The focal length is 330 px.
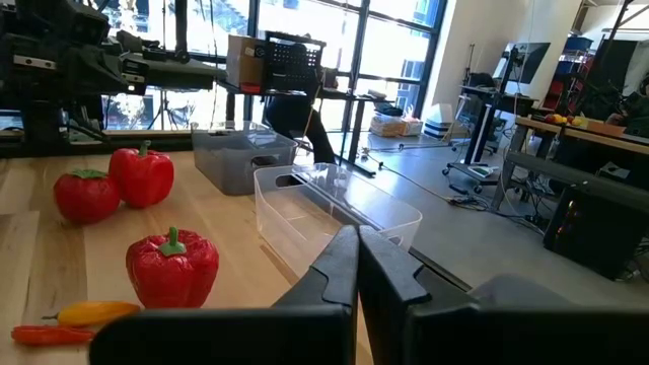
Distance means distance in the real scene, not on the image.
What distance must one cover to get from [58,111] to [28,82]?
184 mm

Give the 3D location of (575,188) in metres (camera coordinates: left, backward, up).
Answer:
(-1.800, -2.392, -0.028)

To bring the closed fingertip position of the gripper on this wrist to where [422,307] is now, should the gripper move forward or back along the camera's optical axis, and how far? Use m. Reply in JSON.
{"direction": "back", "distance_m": 0.051}

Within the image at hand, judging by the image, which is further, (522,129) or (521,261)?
(522,129)

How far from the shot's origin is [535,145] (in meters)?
3.241

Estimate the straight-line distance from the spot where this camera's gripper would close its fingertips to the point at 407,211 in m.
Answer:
0.303

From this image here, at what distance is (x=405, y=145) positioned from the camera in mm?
4984

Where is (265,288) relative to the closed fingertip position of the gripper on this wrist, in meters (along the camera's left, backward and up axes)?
(0.080, -0.241, -0.093)

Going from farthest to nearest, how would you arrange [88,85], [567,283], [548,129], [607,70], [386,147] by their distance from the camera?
[386,147] → [607,70] → [548,129] → [567,283] → [88,85]

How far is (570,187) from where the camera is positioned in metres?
2.420

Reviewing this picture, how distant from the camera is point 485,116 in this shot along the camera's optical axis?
403.0 cm

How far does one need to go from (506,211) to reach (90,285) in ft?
10.997

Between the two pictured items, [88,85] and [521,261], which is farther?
[521,261]

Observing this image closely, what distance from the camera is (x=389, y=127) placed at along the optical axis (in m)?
5.244

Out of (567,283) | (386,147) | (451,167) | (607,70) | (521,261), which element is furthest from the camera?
(386,147)

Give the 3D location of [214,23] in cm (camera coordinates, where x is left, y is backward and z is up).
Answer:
(115.2, -324.0, 159.3)

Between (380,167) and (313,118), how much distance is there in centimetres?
116.3

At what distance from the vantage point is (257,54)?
245.8cm

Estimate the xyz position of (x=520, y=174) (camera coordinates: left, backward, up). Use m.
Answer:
(-1.982, -3.405, 0.097)

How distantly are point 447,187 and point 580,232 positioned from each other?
4.180ft

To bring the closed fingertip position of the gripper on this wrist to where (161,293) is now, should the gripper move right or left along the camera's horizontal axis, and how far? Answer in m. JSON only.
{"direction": "left", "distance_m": 0.143}

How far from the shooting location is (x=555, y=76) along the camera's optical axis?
4213 mm

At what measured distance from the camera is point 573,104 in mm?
3022

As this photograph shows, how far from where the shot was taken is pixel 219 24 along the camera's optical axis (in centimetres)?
326.8

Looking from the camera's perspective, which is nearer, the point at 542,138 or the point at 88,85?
the point at 88,85

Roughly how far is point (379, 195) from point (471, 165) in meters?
3.813

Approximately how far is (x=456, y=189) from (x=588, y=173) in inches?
44.93
